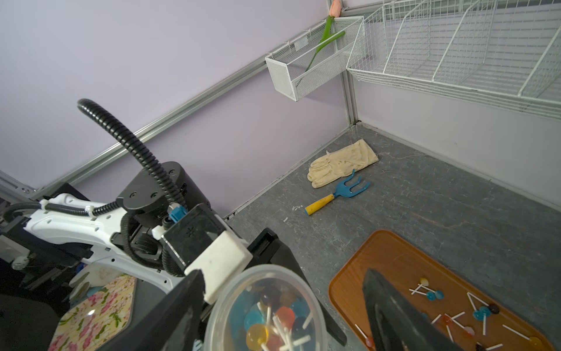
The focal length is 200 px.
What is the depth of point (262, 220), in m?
0.691
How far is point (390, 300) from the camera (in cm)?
7.7
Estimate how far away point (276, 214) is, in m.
0.685
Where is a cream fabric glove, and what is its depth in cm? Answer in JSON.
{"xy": [334, 166], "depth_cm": 72.2}
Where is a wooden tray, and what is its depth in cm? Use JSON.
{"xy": [386, 254], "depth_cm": 47.4}
